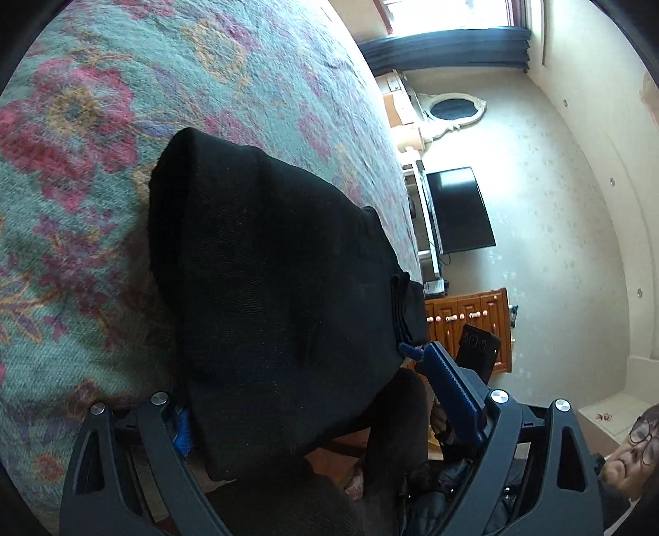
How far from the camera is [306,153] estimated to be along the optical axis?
0.231 m

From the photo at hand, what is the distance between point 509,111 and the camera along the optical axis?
1.981 meters

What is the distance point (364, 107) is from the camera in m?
0.646

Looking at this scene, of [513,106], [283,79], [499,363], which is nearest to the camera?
[283,79]

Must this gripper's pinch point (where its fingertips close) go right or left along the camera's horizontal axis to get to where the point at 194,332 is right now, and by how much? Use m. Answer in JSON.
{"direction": "left", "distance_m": 0.043}

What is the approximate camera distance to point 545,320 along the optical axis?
1.641m

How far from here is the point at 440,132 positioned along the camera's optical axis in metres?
2.356

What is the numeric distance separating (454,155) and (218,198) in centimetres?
288.9

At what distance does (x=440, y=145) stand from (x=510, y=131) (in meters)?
0.920

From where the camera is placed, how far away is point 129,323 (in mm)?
73

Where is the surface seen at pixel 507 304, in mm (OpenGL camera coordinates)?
(1307, -210, -1528)

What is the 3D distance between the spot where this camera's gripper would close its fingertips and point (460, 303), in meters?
1.862

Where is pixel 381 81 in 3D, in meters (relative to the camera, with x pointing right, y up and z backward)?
(0.626, 2.386, -2.379)

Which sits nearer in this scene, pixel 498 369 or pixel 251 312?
pixel 251 312

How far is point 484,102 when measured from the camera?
210.7cm

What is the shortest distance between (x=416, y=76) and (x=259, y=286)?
3699mm

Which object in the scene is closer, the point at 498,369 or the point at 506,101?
the point at 498,369

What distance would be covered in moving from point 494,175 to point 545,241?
845mm

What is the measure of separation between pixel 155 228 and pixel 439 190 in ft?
8.017

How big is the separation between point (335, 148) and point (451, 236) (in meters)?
1.939

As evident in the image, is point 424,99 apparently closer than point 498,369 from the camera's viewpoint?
No

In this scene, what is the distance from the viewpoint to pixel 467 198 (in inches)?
77.72

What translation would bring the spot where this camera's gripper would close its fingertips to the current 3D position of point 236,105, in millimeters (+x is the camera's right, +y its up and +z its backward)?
(-66, 156, -11)

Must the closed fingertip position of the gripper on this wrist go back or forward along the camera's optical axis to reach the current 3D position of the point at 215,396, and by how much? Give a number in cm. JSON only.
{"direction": "back", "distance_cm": 5.8}

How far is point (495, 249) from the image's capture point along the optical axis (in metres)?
1.965

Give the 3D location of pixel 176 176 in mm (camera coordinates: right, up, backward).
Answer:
(-50, 33, -67)

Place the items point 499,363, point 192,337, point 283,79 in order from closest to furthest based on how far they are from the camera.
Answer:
point 192,337
point 283,79
point 499,363
